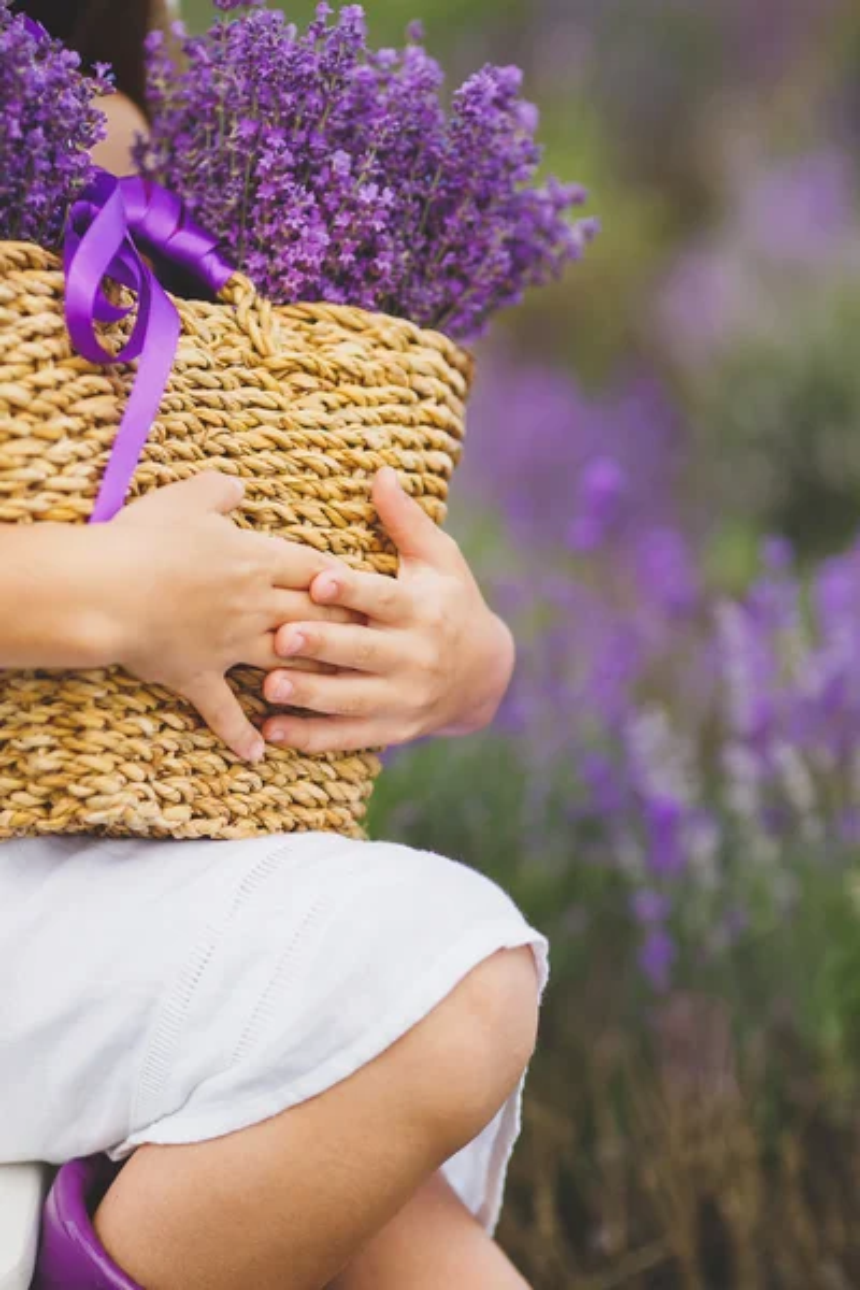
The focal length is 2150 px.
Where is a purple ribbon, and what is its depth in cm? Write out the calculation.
Pixel: (155, 325)
Opposite edges: (108, 519), (134, 179)
Apparent span = √((134 − 108)² + (519 − 179)²) = 341 px
Real span ≈ 16.5 cm
Distance from the camera = focal length × real span / apparent span = 2150 × 16.5 / 341 = 104.0 cm
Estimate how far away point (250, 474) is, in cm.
108.4
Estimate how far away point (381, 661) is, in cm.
112.0
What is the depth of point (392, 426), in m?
1.124
